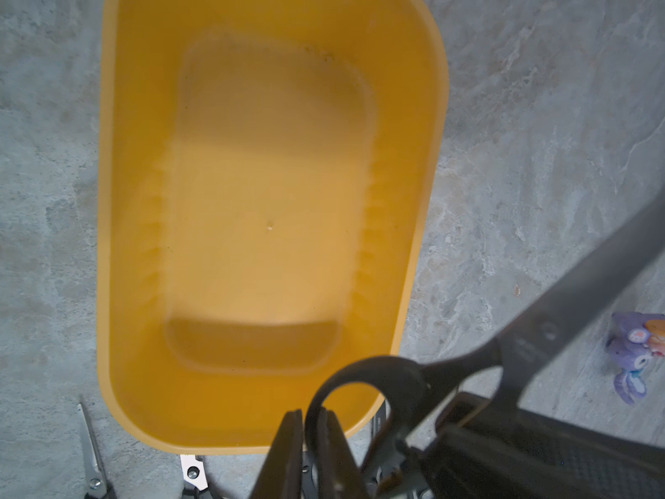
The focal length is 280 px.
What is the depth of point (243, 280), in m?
0.204
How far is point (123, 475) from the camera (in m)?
0.217
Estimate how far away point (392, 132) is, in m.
0.186
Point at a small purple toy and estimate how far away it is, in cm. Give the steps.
Pixel: (629, 350)
Endpoints: (618, 394), (640, 313)
Apparent size = sqrt((640 - 618)^2 + (394 - 313)^2) = 84 px
True size ≈ 9.1 cm
Depth = focal length * true size / apparent size = 280 * 9.1 / 84 = 30.3 cm
